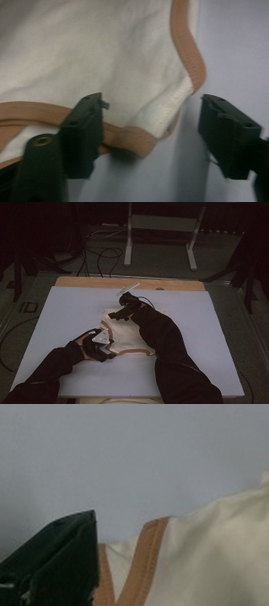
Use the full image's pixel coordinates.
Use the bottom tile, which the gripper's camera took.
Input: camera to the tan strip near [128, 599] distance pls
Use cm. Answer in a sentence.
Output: From the lens, the tan strip near [128, 599] is about 17.1 cm away.
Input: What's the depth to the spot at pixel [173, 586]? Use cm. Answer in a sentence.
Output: The spot at pixel [173, 586] lies at roughly 16.8 cm from the camera.
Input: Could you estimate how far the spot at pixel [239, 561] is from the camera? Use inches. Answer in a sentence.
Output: The z-distance from the camera to the spot at pixel [239, 561] is 6.4 in.
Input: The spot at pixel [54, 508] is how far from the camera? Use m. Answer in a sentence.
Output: From the viewpoint of this photo, the spot at pixel [54, 508] is 0.216 m away.
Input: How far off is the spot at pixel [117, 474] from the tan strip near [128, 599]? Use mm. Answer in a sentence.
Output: The 3D distance between the tan strip near [128, 599] and the spot at pixel [117, 474] comes to 79 mm.
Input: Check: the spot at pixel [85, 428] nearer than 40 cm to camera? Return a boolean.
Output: true
